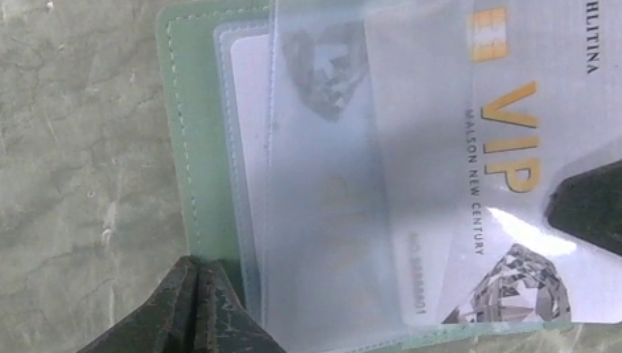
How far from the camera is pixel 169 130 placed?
5.46 inches

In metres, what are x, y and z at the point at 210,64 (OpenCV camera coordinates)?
(-0.025, -0.027, 0.138)

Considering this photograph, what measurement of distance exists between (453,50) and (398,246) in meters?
0.05

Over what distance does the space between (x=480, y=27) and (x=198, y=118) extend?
0.07 m

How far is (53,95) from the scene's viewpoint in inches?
5.06

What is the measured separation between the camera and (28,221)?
13.3 cm

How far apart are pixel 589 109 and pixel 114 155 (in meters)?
0.11

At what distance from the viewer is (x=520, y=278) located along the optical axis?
6.07 inches

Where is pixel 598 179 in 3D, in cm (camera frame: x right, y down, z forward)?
(6.5, 0.1, 14.1)

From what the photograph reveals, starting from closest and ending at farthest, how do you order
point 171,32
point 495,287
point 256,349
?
1. point 256,349
2. point 171,32
3. point 495,287

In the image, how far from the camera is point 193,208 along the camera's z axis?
5.70 inches

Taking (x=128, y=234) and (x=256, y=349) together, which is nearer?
(x=256, y=349)

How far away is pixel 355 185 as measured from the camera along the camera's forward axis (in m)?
0.15

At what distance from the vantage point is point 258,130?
0.14 m

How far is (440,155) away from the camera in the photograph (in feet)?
0.48

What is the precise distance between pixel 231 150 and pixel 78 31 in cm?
4.6

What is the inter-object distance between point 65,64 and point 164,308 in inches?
2.54

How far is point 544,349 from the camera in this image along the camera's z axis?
0.19 metres

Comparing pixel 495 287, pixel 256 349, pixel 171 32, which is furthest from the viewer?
pixel 495 287

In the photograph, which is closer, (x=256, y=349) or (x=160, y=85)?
(x=256, y=349)

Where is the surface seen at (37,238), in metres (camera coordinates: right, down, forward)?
(-0.069, 0.016, 0.135)

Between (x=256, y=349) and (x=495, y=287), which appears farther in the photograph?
(x=495, y=287)

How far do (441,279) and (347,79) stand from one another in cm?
5.9
